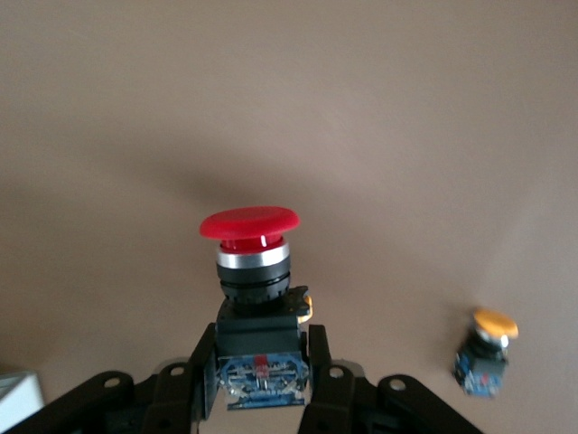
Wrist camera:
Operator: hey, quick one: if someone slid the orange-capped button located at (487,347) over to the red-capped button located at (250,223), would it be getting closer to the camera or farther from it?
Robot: Closer.
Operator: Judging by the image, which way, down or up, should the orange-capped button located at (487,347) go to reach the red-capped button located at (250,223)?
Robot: Up.
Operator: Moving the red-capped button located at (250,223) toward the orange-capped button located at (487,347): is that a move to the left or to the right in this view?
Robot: Right.
